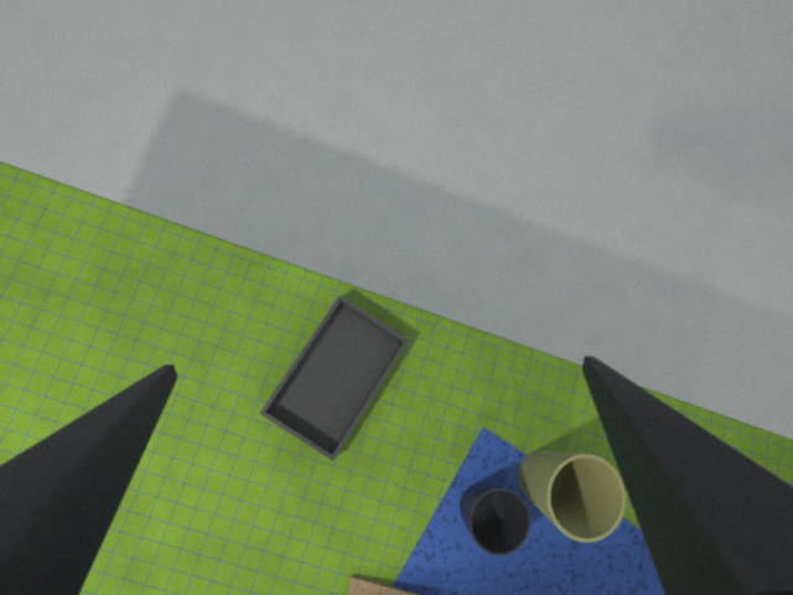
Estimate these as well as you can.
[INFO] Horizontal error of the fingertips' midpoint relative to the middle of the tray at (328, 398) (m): 0.004 m
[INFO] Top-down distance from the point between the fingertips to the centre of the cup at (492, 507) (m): 0.189 m
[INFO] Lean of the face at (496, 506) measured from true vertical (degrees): 90 deg
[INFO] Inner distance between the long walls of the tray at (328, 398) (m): 0.071 m
